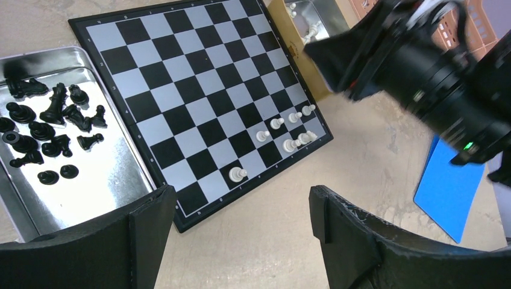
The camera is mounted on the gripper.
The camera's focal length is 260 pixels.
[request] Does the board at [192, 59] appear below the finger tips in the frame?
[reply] no
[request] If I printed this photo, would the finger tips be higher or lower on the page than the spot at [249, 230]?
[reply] higher
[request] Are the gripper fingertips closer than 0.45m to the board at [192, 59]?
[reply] yes
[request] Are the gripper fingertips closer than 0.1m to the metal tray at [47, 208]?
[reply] no
